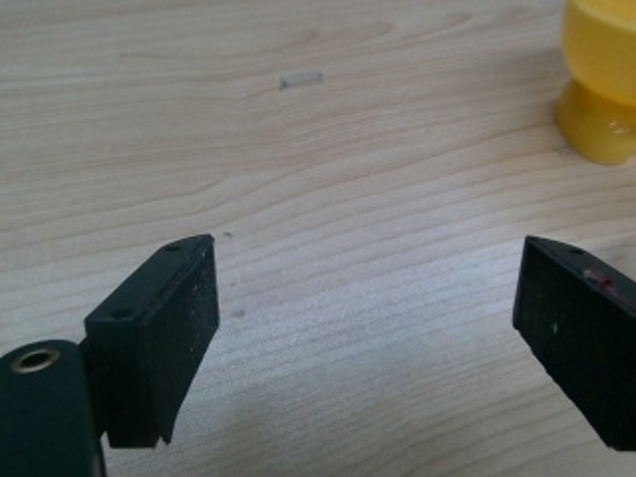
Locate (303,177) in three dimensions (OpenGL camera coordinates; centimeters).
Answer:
(-0.6, 2.4, -16.8)

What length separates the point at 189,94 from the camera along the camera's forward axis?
19.5 cm

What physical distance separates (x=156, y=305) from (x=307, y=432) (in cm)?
6.5

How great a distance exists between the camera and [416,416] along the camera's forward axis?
0.388ft

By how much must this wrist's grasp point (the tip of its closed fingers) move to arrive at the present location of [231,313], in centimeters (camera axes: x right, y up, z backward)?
(-3.9, -1.6, -2.1)

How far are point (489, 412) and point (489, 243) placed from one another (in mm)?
59

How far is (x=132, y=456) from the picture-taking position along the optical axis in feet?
0.36

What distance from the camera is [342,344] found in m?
0.13

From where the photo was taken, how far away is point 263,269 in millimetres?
144

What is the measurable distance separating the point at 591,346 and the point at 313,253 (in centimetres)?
9.0

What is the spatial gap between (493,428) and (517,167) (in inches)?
4.16

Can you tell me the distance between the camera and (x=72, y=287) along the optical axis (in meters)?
0.14

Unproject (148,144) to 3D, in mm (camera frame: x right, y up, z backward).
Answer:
(-69, 38, -176)

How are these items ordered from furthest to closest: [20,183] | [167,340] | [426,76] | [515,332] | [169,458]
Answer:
1. [426,76]
2. [20,183]
3. [515,332]
4. [169,458]
5. [167,340]

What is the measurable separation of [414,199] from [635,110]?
9.6 cm

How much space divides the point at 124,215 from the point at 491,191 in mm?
138

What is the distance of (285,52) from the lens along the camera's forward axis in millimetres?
217

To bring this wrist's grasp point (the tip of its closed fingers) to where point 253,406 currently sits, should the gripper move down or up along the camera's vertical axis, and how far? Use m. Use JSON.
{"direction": "down", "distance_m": 0.039}

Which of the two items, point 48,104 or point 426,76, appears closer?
point 48,104

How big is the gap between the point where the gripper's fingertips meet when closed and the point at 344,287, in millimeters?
29

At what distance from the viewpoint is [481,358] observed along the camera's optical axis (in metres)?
0.13

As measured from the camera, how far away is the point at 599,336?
0.236 feet

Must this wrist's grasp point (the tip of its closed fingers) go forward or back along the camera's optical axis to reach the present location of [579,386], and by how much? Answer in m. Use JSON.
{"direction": "back", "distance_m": 0.036}

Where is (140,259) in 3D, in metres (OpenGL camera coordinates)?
(-0.059, -0.007, -0.144)

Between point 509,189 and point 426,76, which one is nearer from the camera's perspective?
point 509,189

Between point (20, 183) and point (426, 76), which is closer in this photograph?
point (20, 183)

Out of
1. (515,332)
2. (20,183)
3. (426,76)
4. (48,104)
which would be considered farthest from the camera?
(426,76)
